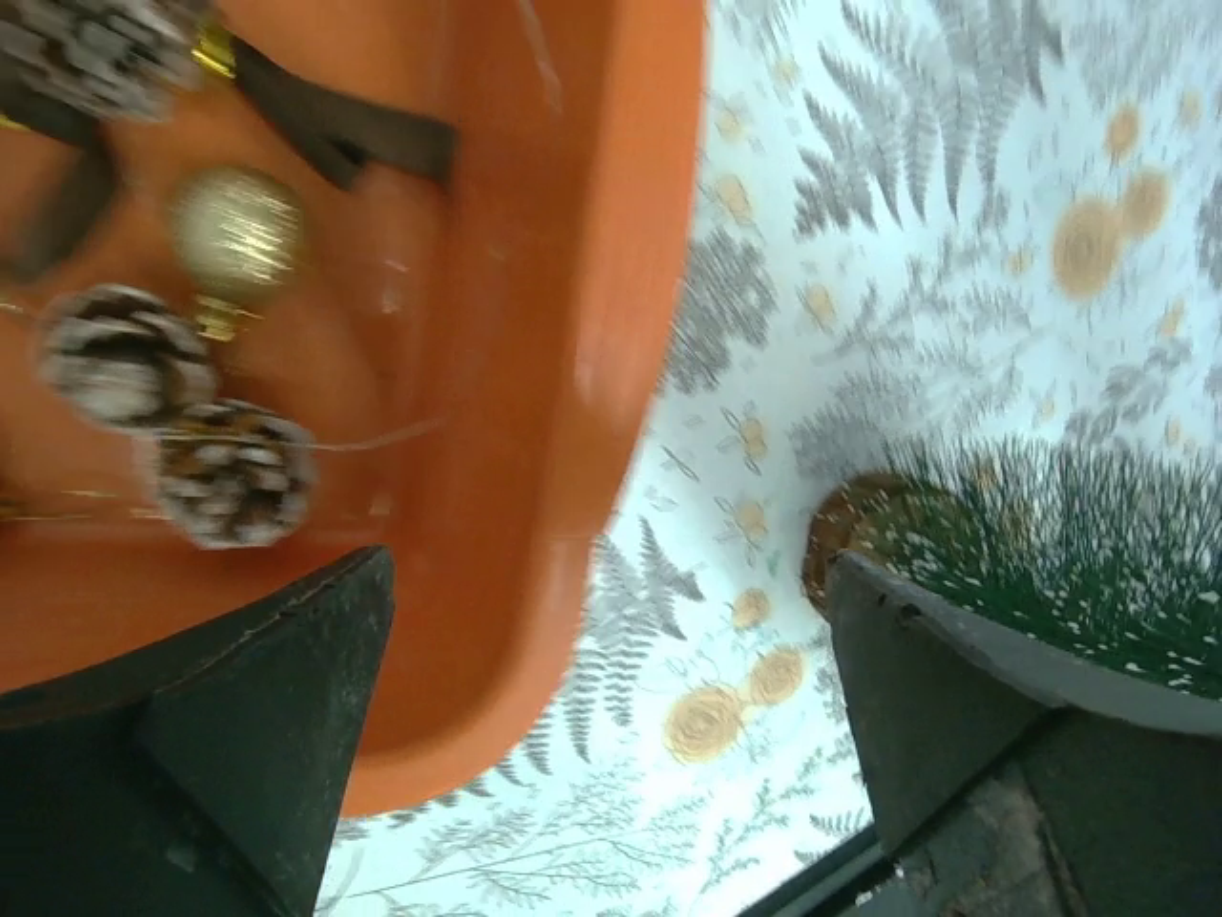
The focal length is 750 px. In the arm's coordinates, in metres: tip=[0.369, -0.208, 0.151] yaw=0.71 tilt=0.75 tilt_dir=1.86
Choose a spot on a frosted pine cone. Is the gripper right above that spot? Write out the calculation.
Frosted pine cone: at (235, 476)
Going straight down, the gripper lands at: (567, 530)
Gap right in the picture ≈ -0.075 m
Gap up in the picture ≈ 0.004 m
Picture right, in the arm's axes = (cos(yaw), sin(yaw)) = (cos(0.71), sin(0.71)) = (0.758, 0.652)
Picture up, in the arm's axes = (-sin(yaw), cos(yaw)) = (-0.652, 0.758)
Move = gap right × picture right + gap up × picture up = -0.075 × (0.758, 0.652) + 0.004 × (-0.652, 0.758) = (-0.059, -0.046) m
Goal = tip + move = (0.369, -0.208) + (-0.059, -0.046) = (0.310, -0.254) m
Length of the move = √((-0.059)² + (-0.046)²) = 0.075 m
Lined up (within 0.02 m)? 0.075 ≥ 0.02, so no
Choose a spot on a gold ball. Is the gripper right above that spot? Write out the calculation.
Gold ball: at (239, 224)
Going straight down, the gripper lands at: (567, 530)
Gap right in the picture ≈ -0.069 m
Gap up in the picture ≈ 0.073 m
Picture right, in the arm's axes = (cos(yaw), sin(yaw)) = (cos(0.71), sin(0.71)) = (0.758, 0.652)
Picture up, in the arm's axes = (-sin(yaw), cos(yaw)) = (-0.652, 0.758)
Move = gap right × picture right + gap up × picture up = -0.069 × (0.758, 0.652) + 0.073 × (-0.652, 0.758) = (-0.100, 0.010) m
Goal = tip + move = (0.369, -0.208) + (-0.100, 0.010) = (0.269, -0.198) m
Length of the move = √((-0.100)² + 0.010²) = 0.100 m
Lined up (within 0.02 m)? 0.100 ≥ 0.02, so no
